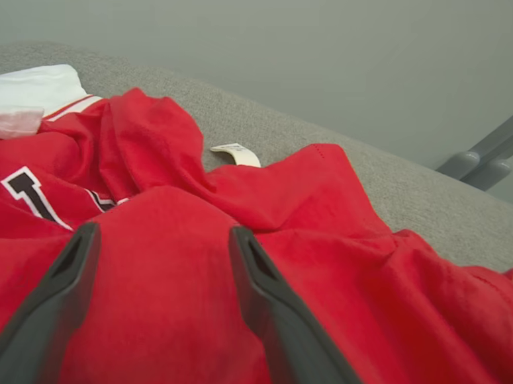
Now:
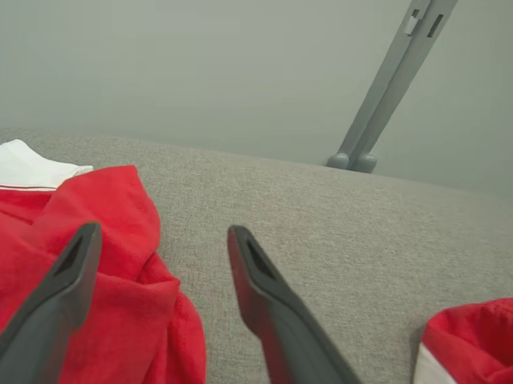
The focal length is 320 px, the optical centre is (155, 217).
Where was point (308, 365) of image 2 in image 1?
on the gripper
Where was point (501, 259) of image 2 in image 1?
out of view
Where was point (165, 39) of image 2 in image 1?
out of view
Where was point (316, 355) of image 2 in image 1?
on the gripper
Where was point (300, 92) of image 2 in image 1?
[466, 64]
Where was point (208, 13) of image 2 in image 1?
out of view
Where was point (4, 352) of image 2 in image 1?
on the gripper
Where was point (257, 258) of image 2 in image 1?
on the gripper
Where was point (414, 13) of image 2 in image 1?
out of view
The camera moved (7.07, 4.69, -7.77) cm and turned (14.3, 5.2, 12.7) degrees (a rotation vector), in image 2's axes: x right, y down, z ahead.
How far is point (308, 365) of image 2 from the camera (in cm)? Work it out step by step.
Same point in image 1: it moves with the camera, so can't triangulate
Estimated depth ≈ 6.4 cm
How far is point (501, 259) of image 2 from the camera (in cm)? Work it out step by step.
Same point in image 1: out of view, so can't triangulate
Estimated depth ≈ 23.9 cm
